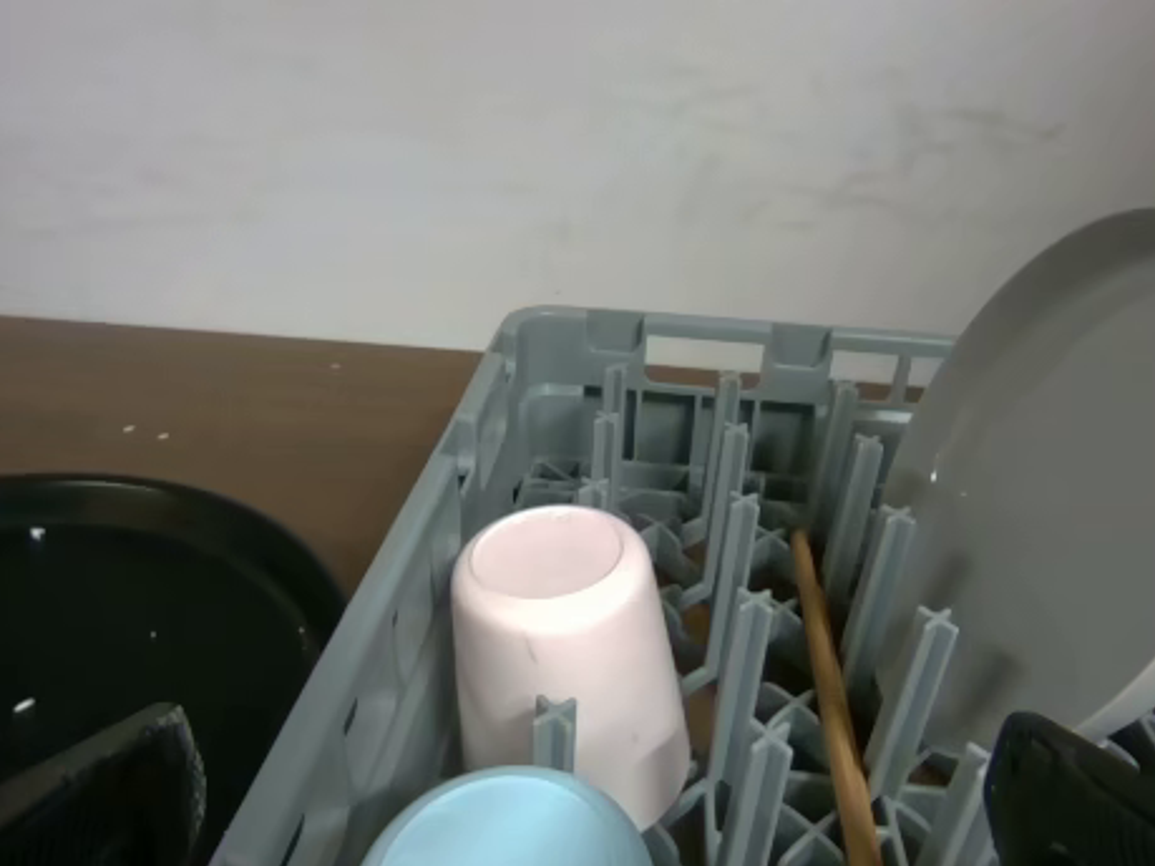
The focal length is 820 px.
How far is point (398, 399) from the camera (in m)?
0.564
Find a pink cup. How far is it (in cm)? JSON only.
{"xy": [564, 630], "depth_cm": 21.4}
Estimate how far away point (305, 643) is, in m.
0.344
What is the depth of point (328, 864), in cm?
19.2
